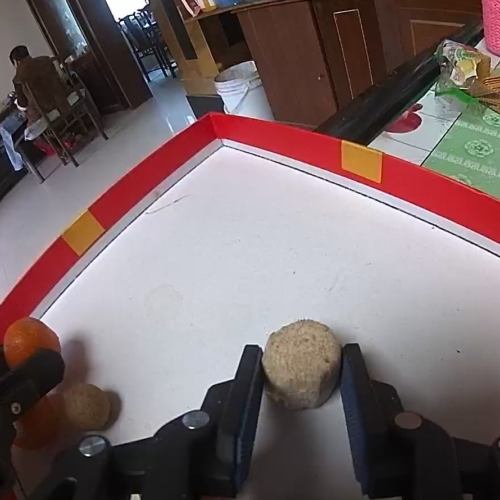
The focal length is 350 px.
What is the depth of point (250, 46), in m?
1.343
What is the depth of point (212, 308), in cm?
15.6
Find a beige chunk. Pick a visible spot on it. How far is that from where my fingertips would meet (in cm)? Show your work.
Where the fingertips would meet: pixel (302, 364), depth ≈ 12.9 cm
Beige chunk: pixel (301, 361), depth ≈ 10.9 cm
Forward = object depth - fingertip depth = 10.9 - 12.9 = -2.0 cm
Right of the fingertips ≈ 0.0 cm
Down from the fingertips ≈ -0.7 cm
Straight-line distance = √(forward² + right² + down²) = √((-2.0)² + 0.0² + (-0.7)²) = 2.1 cm
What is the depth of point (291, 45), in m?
1.225
